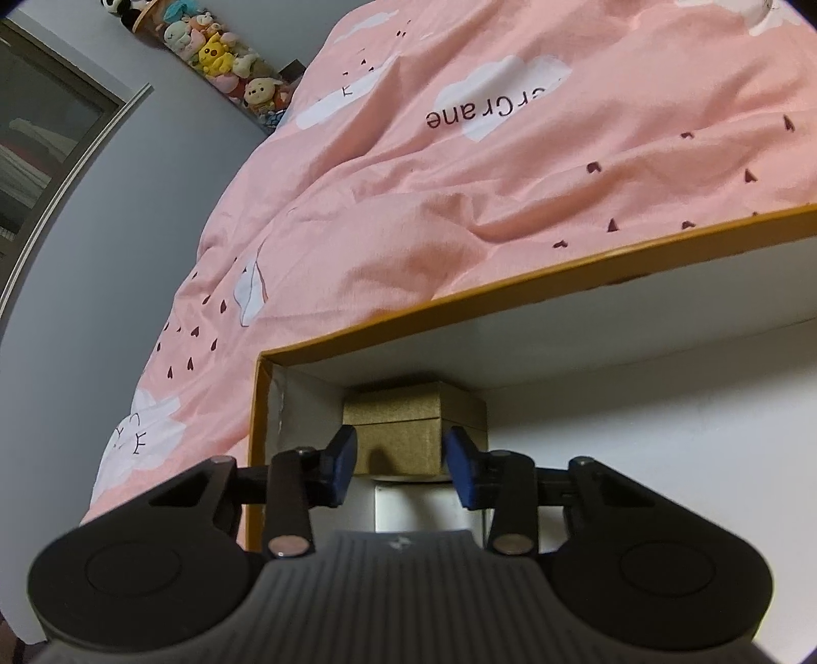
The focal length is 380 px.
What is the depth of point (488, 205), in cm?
25.6
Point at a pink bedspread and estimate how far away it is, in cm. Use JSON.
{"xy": [452, 146], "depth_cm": 30.9}
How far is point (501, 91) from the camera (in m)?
0.297
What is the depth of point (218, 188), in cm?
148.2
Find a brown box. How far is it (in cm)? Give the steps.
Position in the image: (401, 425)
Edges: (410, 386), (424, 479)
Size in pixels = sqrt((424 - 410)^2 + (479 - 386)^2) = 94 px
Real size ≈ 4.5 cm
Depth = focal length * real size / size in pixels = 380 * 4.5 / 94 = 18.2 cm
